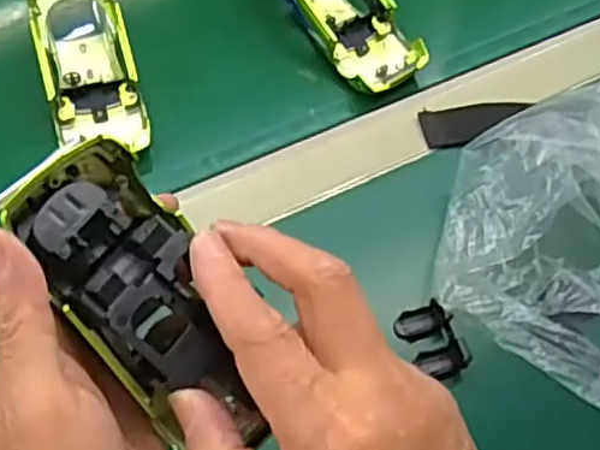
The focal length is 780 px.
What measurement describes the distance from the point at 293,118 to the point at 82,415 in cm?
27.4

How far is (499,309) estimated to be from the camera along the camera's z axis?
0.400m

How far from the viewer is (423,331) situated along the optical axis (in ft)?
1.349

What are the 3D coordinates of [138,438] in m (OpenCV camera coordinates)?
(-0.056, 0.074, 0.278)

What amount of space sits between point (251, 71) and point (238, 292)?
279 millimetres

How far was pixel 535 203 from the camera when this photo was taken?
0.416 m

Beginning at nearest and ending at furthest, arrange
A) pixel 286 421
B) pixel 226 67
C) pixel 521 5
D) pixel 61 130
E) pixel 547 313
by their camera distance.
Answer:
pixel 286 421 < pixel 547 313 < pixel 61 130 < pixel 226 67 < pixel 521 5

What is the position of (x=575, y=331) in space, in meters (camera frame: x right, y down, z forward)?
(0.140, 0.054, 0.408)

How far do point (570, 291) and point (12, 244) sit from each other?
288 mm

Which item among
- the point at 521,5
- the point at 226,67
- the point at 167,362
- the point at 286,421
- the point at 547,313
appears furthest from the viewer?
the point at 521,5

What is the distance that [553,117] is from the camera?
0.414 meters

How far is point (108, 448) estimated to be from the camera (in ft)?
0.821

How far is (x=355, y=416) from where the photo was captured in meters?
0.228

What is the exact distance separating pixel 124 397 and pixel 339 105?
0.867ft

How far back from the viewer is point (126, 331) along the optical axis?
259 millimetres

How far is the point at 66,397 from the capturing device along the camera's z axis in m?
0.243

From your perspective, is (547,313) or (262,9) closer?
(547,313)

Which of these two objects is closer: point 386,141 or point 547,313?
point 547,313

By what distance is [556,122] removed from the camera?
1.356 ft

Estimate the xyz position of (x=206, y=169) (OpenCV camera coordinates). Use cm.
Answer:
(-5.5, -3.3, 45.9)

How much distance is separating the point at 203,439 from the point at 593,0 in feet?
1.551

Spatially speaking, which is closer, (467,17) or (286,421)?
(286,421)

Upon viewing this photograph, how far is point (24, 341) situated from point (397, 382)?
0.375 ft
